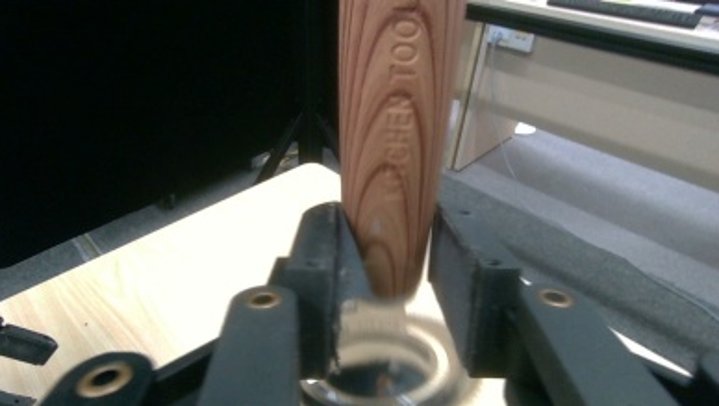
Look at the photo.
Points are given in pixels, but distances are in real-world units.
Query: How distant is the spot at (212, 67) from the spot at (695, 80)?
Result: Around 158.0 centimeters.
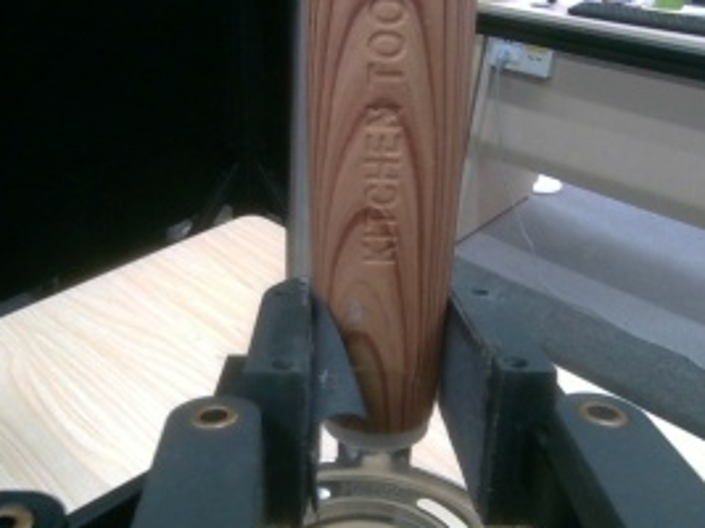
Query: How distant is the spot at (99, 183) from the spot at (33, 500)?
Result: Around 137.8 centimeters.
